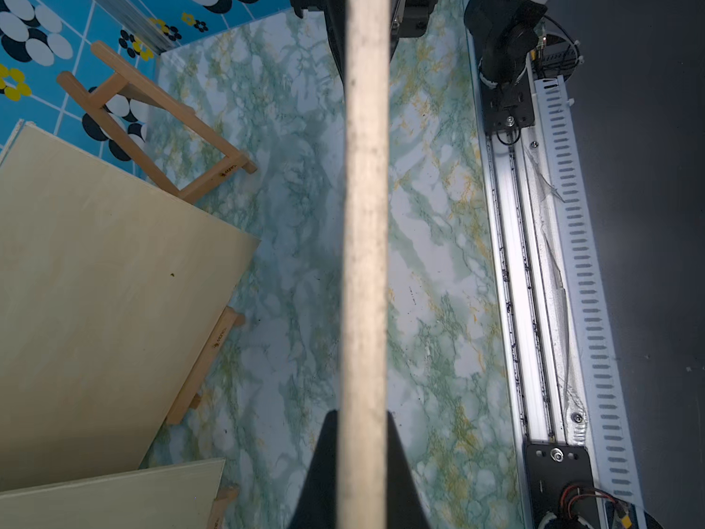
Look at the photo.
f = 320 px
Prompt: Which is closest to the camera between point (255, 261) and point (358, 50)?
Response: Point (358, 50), by the look of it.

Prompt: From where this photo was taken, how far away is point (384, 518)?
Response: The depth is 0.064 meters.

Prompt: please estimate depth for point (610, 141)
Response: 0.443 meters from the camera.

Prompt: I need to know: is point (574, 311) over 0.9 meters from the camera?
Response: no

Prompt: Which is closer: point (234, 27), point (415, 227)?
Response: The closer one is point (415, 227).

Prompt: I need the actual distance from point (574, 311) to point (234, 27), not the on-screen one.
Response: That's roughly 0.906 meters.

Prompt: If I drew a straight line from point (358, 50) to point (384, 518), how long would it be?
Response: roughly 0.091 meters

